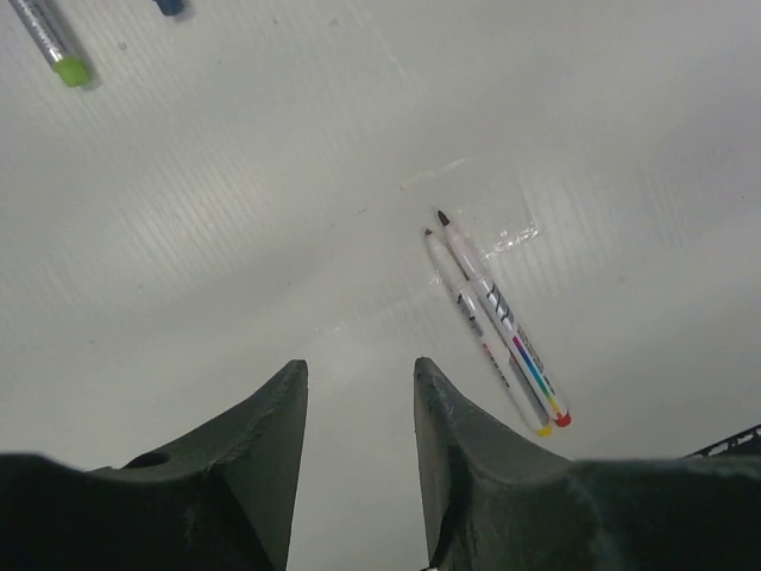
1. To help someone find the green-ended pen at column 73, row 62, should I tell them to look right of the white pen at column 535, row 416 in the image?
No
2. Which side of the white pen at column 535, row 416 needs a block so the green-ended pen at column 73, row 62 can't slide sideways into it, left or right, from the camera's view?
Left
